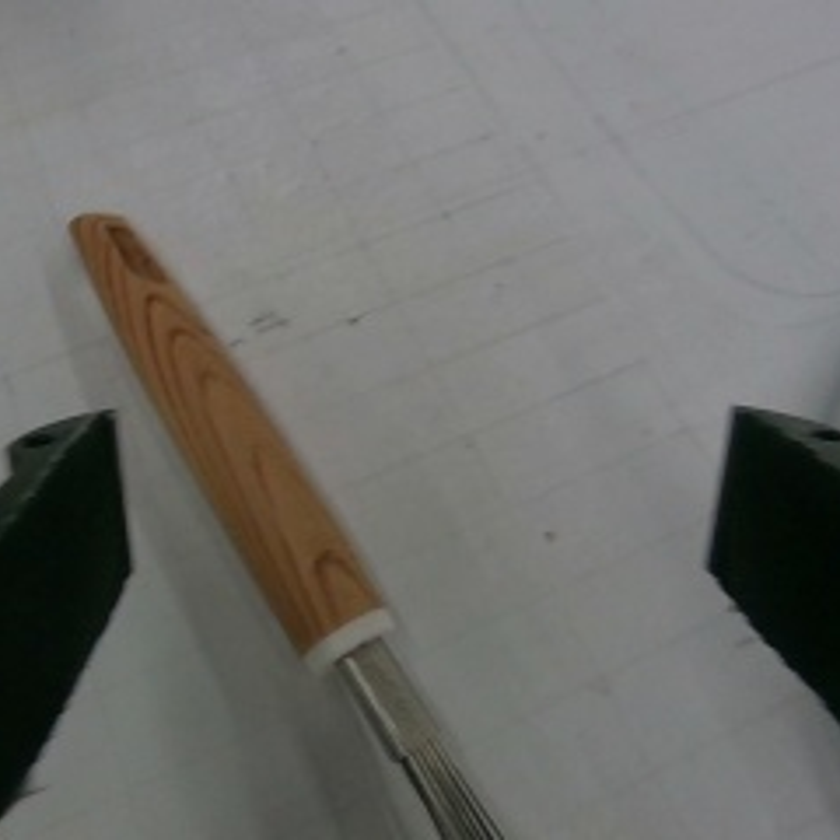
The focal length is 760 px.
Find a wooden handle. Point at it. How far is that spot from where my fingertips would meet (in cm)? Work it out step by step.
Where the fingertips would meet: at (398, 463), depth ≈ 11.2 cm
Wooden handle: at (285, 533), depth ≈ 14.4 cm
Forward = object depth − fingertip depth = 14.4 − 11.2 = 3.2 cm
Right of the fingertips ≈ -1.9 cm
Down from the fingertips ≈ 1.5 cm
Straight-line distance = √(forward² + right² + down²) = √(3.2² + (-1.9)² + 1.5²) = 4.0 cm
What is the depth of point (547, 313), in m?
0.189
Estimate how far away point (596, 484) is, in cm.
17.1
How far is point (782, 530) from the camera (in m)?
0.087
